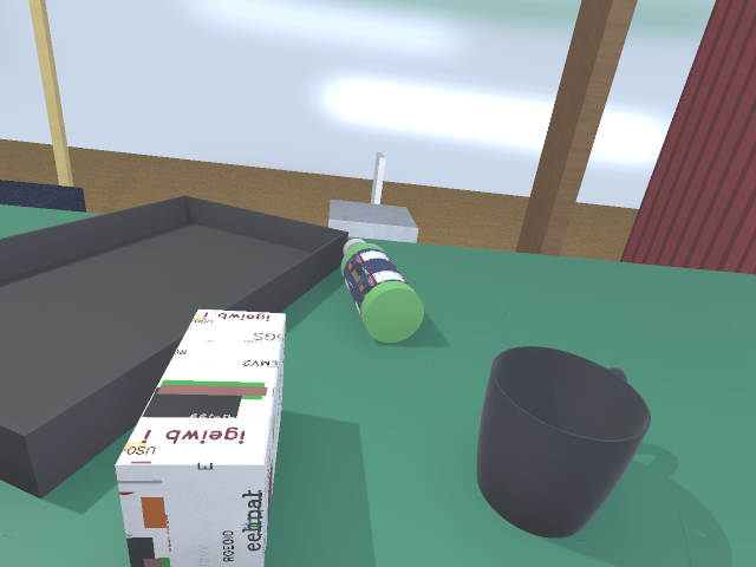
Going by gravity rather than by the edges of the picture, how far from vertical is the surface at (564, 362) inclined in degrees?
1°.
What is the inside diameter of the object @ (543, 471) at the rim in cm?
7.6 cm.
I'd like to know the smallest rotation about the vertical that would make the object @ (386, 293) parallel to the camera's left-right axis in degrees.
75°.
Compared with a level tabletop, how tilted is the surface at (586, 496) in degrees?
84°.
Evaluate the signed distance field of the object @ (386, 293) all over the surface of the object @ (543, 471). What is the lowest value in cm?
12.3 cm.
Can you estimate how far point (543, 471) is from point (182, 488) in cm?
15.7 cm.
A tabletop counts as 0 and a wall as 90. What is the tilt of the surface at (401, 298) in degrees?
90°.
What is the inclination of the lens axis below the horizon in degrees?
23°.
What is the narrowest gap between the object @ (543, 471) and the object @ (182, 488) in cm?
10.9 cm.
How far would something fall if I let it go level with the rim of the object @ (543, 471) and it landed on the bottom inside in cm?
7.0 cm.
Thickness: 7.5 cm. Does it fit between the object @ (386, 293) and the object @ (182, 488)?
Yes.
